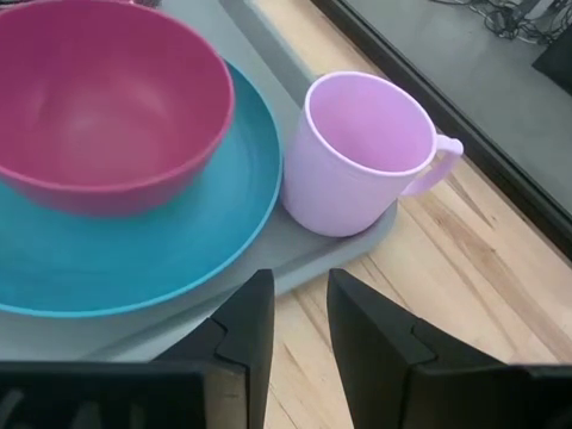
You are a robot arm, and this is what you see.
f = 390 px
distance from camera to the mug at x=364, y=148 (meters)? 0.290 m.
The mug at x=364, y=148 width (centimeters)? 8.1 cm.
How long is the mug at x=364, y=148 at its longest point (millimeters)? 114 mm.
